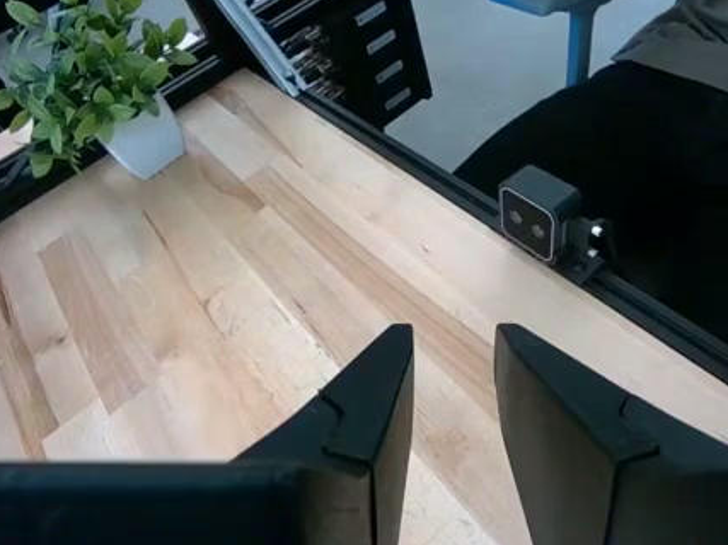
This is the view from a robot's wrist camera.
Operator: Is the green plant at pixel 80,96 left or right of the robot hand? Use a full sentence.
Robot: To bring the tool in line with the green plant at pixel 80,96, nudge it left.
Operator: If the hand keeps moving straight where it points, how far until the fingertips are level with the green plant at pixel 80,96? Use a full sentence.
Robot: The along-axis distance from the fingertips to the green plant at pixel 80,96 works out to 0.351 m.
